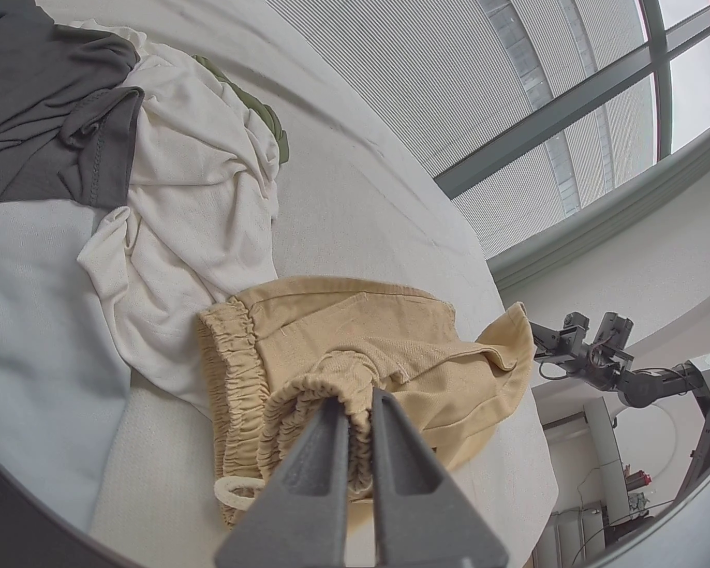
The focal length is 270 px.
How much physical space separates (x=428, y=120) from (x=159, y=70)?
4.146ft

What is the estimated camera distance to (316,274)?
27.4 cm

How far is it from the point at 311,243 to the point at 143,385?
207mm

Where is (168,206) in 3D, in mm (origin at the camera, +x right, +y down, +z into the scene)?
(-112, -44, 135)

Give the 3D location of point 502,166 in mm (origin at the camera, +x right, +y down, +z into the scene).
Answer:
(781, -600, 1215)

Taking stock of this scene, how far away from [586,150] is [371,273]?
1.661 m

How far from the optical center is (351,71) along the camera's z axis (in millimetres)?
904

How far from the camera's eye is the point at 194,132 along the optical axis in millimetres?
147

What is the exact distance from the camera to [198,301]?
5.82 inches

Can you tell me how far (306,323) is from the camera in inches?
8.31

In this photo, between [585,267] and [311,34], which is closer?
[311,34]

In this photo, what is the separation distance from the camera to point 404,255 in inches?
18.72

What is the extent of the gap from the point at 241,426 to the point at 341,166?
40.2 centimetres

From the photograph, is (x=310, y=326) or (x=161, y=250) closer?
(x=161, y=250)

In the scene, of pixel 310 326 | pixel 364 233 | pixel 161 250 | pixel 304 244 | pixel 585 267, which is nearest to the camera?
pixel 161 250

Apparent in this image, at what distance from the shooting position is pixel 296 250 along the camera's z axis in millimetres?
263

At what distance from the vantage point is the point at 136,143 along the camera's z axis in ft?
0.396

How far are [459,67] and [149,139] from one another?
1.301 metres

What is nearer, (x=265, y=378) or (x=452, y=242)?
(x=265, y=378)

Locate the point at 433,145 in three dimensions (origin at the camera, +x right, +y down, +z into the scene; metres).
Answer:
(0.407, -0.703, 1.231)

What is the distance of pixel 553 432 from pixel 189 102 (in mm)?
2826

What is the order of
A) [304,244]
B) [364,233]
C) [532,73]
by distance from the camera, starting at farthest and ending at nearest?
[532,73] > [364,233] > [304,244]

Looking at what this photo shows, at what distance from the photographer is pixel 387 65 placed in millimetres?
894
